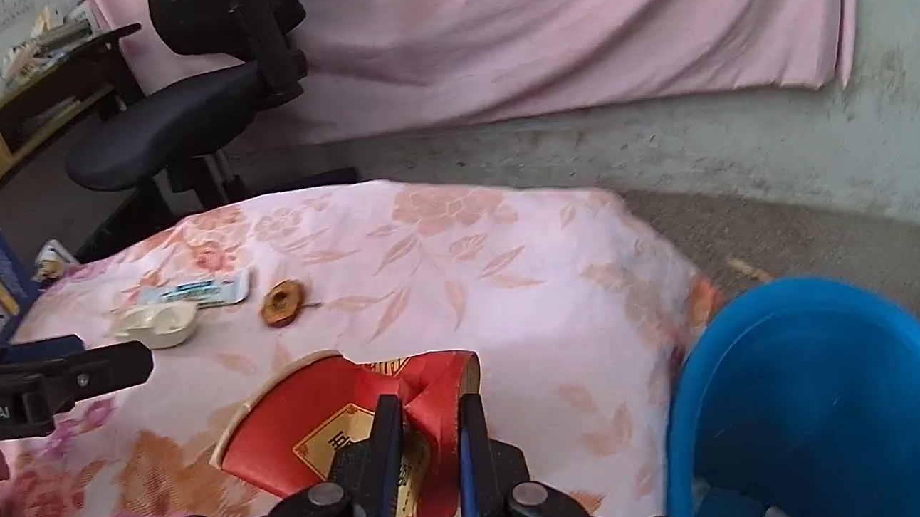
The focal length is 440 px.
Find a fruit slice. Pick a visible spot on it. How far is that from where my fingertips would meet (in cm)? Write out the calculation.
Where the fingertips would meet: at (429, 422), depth ≈ 12.9 cm
Fruit slice: at (281, 305), depth ≈ 22.7 cm
Forward = object depth − fingertip depth = 22.7 − 12.9 = 9.8 cm
Right of the fingertips ≈ -7.9 cm
Down from the fingertips ≈ -3.5 cm
Distance = √(forward² + right² + down²) = √(9.8² + (-7.9)² + (-3.5)²) = 13.1 cm
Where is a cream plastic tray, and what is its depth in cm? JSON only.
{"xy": [160, 322], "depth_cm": 21.3}
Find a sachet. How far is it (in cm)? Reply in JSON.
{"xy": [199, 290], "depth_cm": 24.4}
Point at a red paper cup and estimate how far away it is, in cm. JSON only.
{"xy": [320, 433], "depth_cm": 12.4}
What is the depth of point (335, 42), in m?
0.837
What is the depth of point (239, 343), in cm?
21.4
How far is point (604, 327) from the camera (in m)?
0.176
